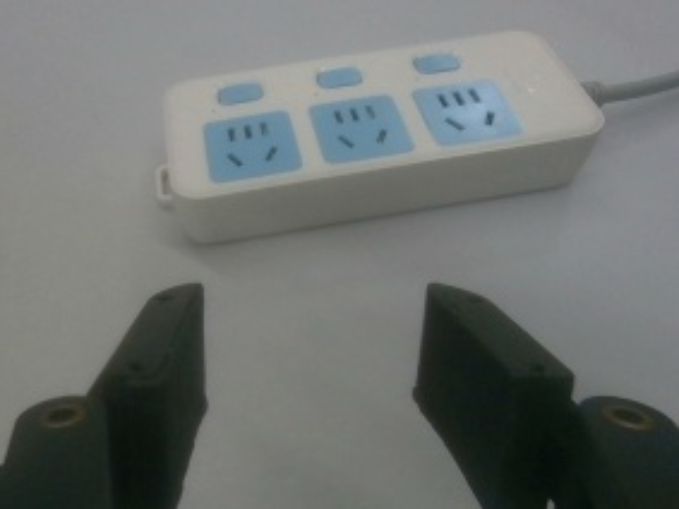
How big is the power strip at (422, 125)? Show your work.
Real span ~ 16.7 cm
Edge pixels: (162, 168), (588, 99)
Span in the image = sqrt((588 - 162)**2 + (168 - 99)**2) = 432 px
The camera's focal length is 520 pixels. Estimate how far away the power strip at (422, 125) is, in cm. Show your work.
Depth = focal length * real span / span in the image = 520 * 16.7 / 432 = 20.1 cm
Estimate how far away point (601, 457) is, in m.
0.061
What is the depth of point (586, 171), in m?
0.220
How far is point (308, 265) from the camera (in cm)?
20.3
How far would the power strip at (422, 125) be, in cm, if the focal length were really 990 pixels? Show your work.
Depth = focal length * real span / span in the image = 990 * 16.7 / 432 = 38.3 cm
